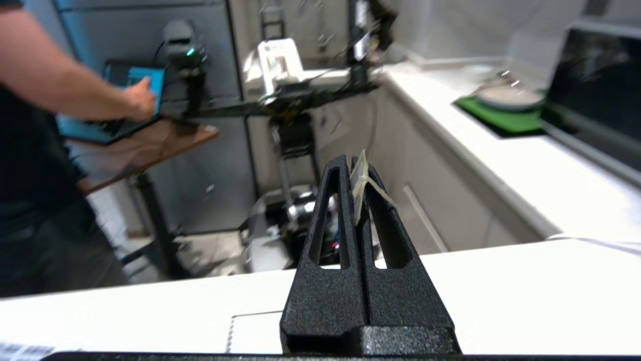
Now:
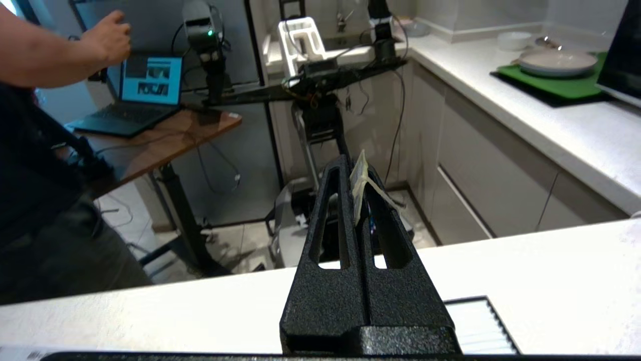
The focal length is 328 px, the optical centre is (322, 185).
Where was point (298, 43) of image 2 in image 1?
[278, 62]
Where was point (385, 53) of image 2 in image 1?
[359, 77]
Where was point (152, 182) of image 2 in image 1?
[128, 188]
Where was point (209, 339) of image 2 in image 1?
[163, 336]
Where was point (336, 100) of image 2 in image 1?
[310, 119]
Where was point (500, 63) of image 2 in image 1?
[462, 93]
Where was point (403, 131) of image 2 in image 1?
[376, 150]
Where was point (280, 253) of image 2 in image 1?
[251, 263]
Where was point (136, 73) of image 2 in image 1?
[118, 82]
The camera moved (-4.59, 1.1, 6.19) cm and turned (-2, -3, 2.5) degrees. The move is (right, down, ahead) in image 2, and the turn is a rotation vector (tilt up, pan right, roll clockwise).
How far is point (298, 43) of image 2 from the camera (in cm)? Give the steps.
Match in image 1: (278, 62)
Lens distortion: small
With the camera's turn undone = (278, 62) rotated by (2, 3, -2.5) degrees = (289, 51)
Parallax in x = 289 − 298 = -9 px, too small to triangulate
Depth by eye ≈ 123.8 cm
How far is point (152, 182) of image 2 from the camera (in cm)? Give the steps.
Match in image 1: (128, 188)
Lens distortion: small
With the camera's turn undone = (128, 188) rotated by (2, 3, -2.5) degrees = (151, 184)
Parallax in y = 184 − 182 = 2 px, too small to triangulate
Depth by eye ≈ 166.5 cm
